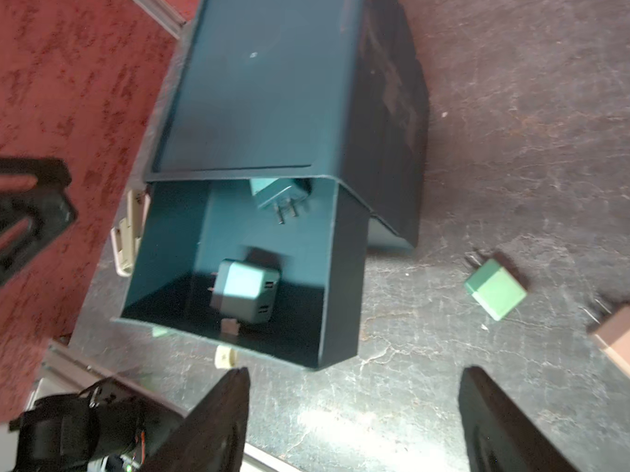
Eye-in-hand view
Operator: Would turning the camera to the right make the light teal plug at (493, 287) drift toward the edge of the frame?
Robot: no
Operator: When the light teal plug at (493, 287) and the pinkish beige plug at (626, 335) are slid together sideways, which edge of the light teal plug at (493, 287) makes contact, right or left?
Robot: right
